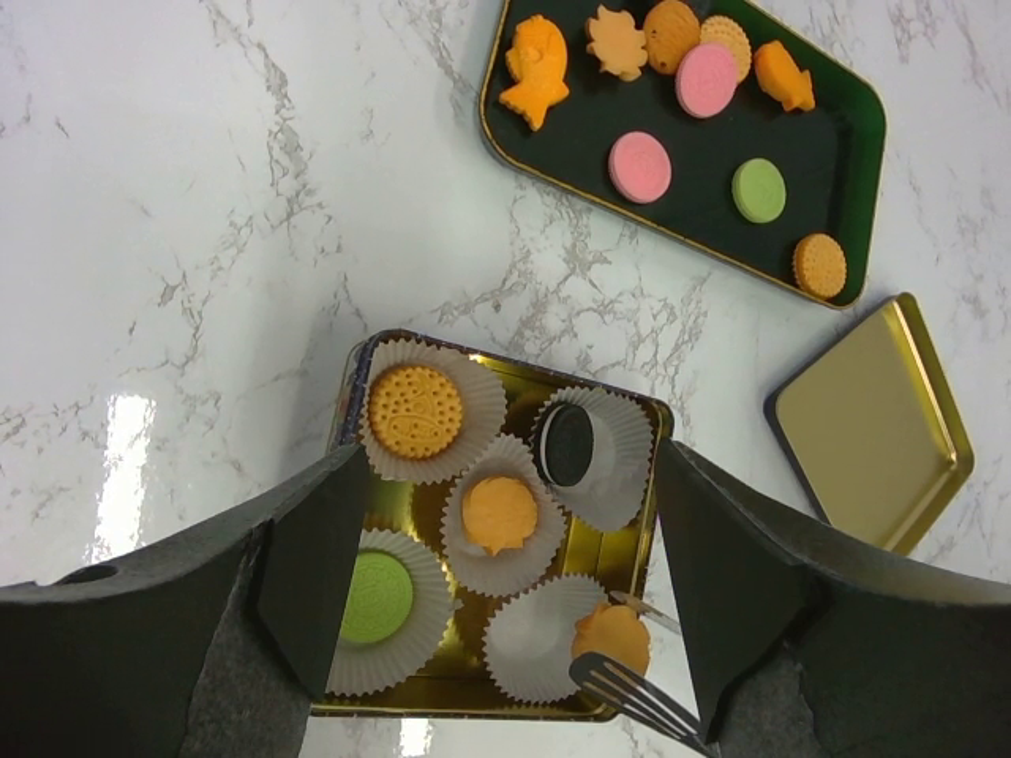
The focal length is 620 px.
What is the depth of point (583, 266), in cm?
38.2
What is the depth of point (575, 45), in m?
0.380
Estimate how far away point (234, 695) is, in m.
0.081
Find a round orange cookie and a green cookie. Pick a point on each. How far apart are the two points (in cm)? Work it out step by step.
Round orange cookie: at (416, 406), depth ≈ 31.7 cm
Green cookie: at (381, 592), depth ≈ 30.8 cm
Difference across the image ≈ 9.4 cm
Depth difference = 31.7 - 30.8 = 0.9 cm
Straight-line distance = sqrt(difference across the image^2 + depth difference^2) = sqrt(9.4^2 + 0.9^2) = 9.4 cm
